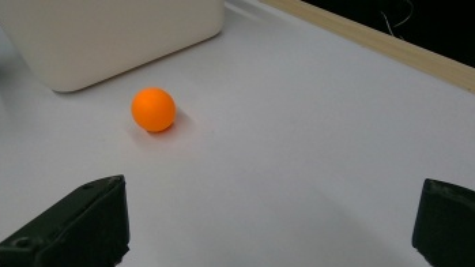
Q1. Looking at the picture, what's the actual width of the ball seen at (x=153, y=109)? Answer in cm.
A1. 3.9 cm.

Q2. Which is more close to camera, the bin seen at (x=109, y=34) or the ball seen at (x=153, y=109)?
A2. The ball.

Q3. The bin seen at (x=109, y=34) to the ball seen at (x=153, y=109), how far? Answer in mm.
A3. 118 mm.

